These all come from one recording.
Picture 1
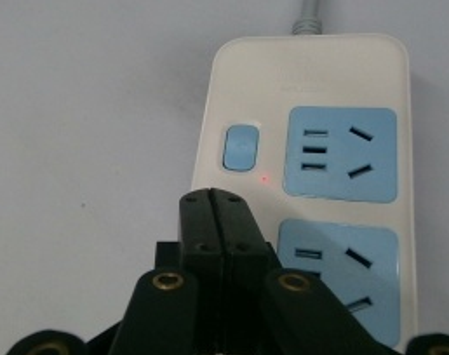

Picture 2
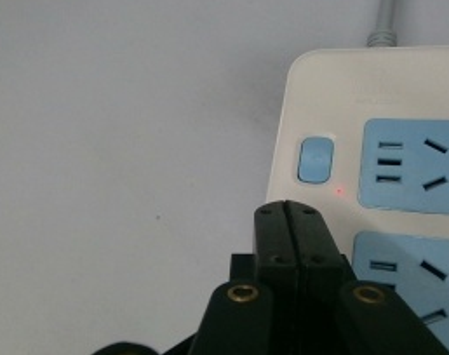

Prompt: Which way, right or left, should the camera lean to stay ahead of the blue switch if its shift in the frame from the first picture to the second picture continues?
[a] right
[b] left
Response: a

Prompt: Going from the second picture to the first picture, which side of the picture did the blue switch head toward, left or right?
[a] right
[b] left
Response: b

